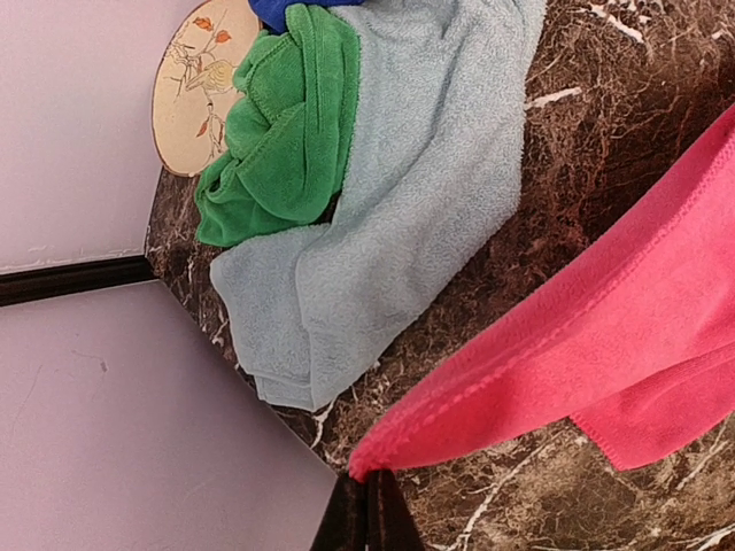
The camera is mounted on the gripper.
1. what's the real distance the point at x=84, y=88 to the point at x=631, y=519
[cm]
As the crow flies, the point at x=84, y=88 to the point at x=631, y=519 is 63.9cm.
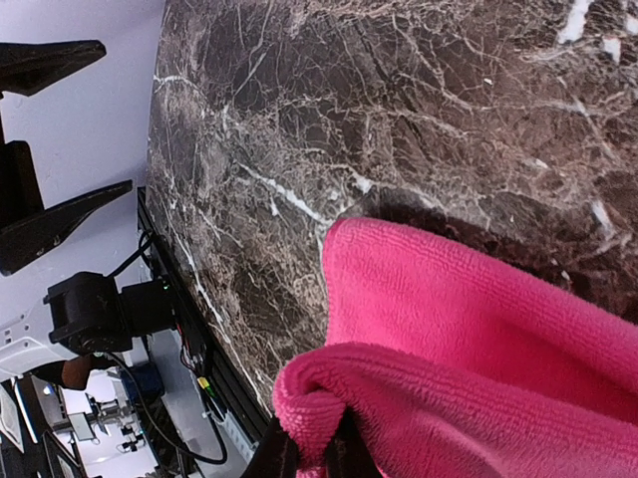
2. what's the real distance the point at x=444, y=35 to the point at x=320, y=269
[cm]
As the crow flies, the point at x=444, y=35 to the point at x=320, y=269 is 12.3cm.
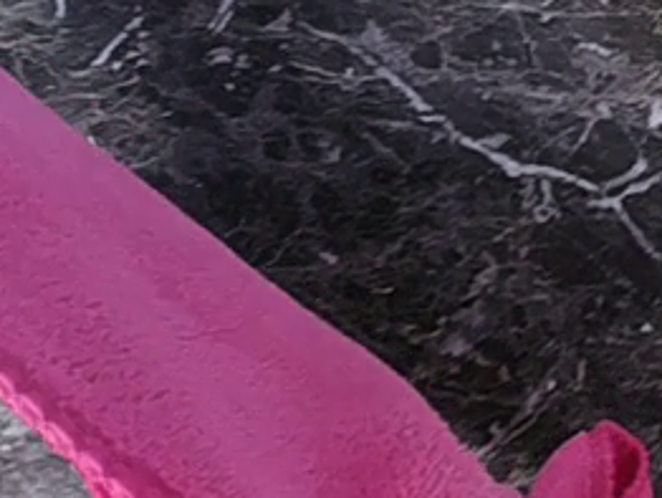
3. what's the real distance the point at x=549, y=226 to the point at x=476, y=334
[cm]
As the crow flies, the point at x=549, y=226 to the point at x=476, y=334 is 5.6cm.
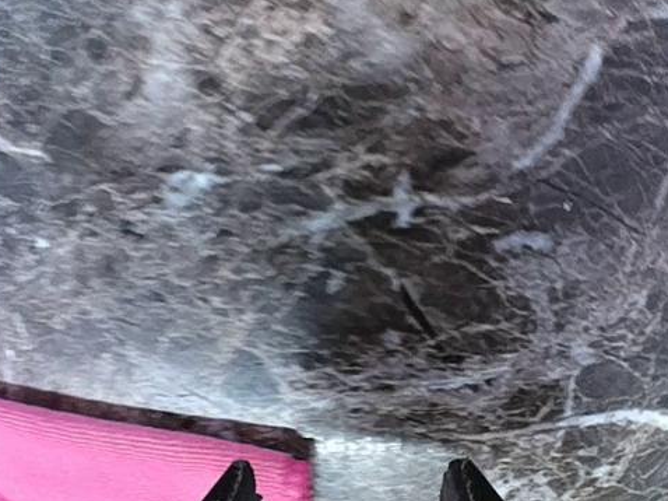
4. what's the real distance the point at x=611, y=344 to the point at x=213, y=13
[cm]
As the crow flies, the point at x=611, y=344 to the point at x=213, y=13 is 14.0cm.
